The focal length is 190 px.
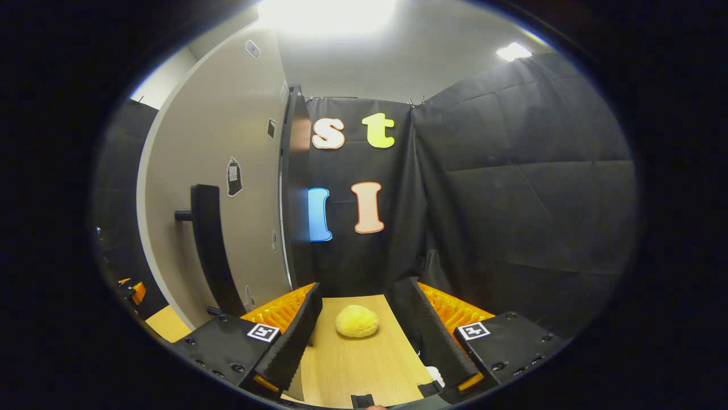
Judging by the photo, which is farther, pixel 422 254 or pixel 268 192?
pixel 422 254

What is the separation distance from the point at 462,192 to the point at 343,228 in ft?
2.011

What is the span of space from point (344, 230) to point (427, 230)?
1.463 ft

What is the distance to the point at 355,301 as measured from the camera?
762 millimetres

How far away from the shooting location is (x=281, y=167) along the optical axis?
0.374 meters

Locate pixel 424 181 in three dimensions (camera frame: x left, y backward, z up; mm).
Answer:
(-320, -945, 167)

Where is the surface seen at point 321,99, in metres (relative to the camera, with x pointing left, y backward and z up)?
(0.288, -0.955, 0.801)

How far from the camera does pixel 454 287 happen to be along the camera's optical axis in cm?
72.1

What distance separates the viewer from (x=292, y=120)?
1.207 ft

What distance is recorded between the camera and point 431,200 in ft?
2.935

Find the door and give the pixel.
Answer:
(227,142)

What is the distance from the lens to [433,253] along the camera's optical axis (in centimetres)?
90.6

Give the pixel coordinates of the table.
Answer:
(358, 364)

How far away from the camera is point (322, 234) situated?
85.6 cm

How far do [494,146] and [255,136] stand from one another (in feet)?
2.376

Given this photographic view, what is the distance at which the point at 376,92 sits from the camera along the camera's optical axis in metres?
1.034

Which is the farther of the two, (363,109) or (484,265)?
(363,109)

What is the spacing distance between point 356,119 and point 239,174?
3.154 ft
